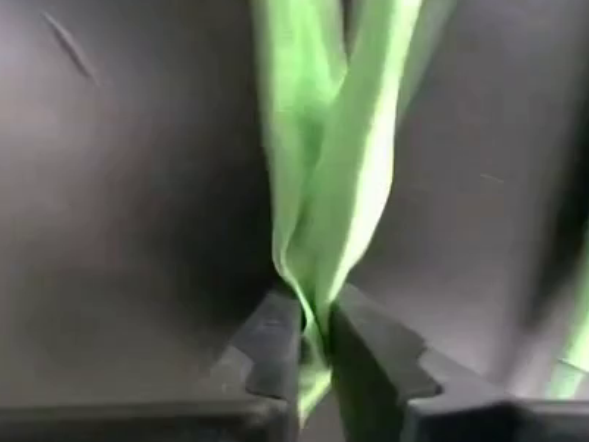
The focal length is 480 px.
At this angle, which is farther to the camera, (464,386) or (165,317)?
(165,317)

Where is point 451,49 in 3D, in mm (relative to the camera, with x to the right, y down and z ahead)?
(36, -39, 110)

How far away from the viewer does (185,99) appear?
0.10 m

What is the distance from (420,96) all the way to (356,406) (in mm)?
69

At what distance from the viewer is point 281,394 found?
0.06 metres

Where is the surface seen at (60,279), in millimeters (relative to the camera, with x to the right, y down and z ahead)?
(-52, 13, 105)

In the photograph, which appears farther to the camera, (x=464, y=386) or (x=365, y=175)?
(x=365, y=175)

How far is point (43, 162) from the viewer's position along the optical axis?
0.10 meters

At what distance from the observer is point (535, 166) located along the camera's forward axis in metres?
0.12

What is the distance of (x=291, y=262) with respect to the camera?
0.11 meters

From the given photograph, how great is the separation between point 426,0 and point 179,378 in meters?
0.10

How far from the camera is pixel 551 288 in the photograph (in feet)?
0.41

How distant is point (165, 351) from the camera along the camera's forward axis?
0.11 meters

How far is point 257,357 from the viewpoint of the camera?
7.0cm

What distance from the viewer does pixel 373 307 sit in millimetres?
92

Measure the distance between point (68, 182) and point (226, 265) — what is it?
3.9 cm

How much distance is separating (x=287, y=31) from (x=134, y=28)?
3.2cm

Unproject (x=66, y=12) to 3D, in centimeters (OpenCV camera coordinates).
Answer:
(-4.7, -4.3, 9.6)

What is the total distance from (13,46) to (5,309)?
57 mm
